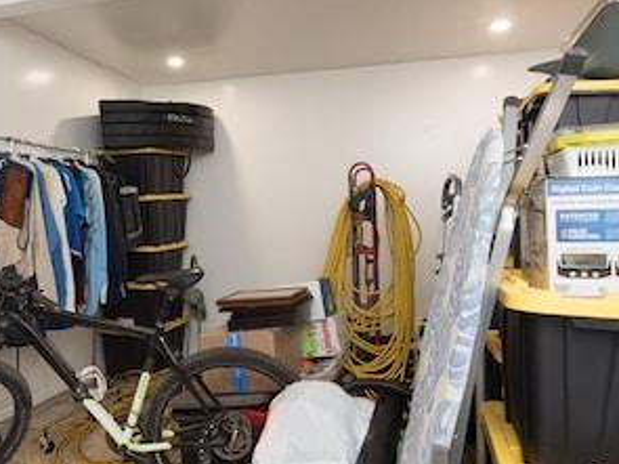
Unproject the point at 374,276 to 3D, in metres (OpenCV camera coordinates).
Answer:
(0.34, 0.26, 3.32)

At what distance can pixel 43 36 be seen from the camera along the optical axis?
9.08 feet

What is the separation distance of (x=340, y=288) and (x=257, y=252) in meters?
0.85

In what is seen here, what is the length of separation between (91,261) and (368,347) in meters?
1.65

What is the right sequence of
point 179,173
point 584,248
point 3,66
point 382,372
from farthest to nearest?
1. point 179,173
2. point 382,372
3. point 3,66
4. point 584,248

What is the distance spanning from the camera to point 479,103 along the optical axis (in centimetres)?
379

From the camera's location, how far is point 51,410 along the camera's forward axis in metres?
2.78

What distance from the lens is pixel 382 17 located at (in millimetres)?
2907

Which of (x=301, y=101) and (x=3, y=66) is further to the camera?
(x=301, y=101)

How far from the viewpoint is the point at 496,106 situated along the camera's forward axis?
12.5 ft

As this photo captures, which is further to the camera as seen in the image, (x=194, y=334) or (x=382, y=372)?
(x=194, y=334)

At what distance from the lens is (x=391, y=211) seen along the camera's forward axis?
11.0 ft

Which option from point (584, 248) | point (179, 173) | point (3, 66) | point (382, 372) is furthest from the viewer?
point (179, 173)

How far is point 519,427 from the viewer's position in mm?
1191

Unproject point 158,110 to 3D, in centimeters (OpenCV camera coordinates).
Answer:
(-103, -82, 323)

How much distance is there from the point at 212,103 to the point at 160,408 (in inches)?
104

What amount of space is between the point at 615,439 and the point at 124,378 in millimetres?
2854

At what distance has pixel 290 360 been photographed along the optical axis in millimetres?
2830

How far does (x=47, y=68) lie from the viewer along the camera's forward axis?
2.82m

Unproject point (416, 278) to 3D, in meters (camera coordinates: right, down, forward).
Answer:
(0.67, 0.31, 3.86)

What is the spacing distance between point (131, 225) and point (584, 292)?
260cm

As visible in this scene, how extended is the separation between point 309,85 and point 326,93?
0.47 feet
